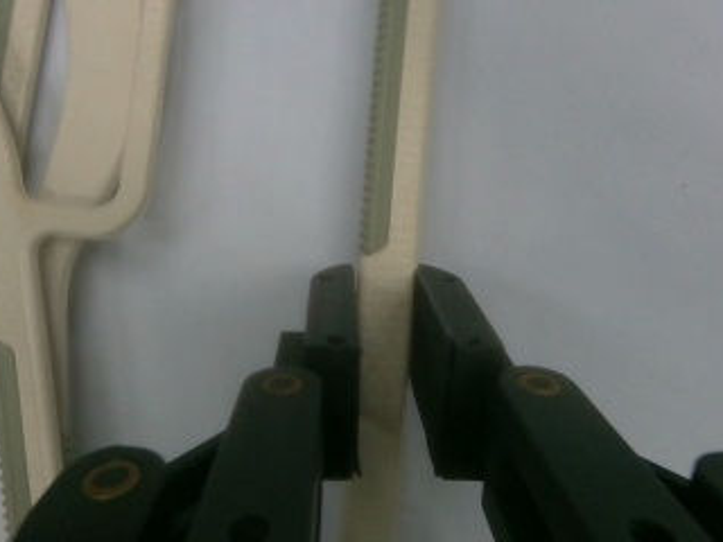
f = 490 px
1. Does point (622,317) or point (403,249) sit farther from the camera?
point (622,317)
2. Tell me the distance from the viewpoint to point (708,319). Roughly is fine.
12 centimetres
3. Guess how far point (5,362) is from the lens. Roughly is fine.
10 centimetres
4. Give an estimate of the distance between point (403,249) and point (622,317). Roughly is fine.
6 centimetres
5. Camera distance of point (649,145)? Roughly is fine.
12 centimetres
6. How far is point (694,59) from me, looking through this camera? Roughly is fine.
12 centimetres
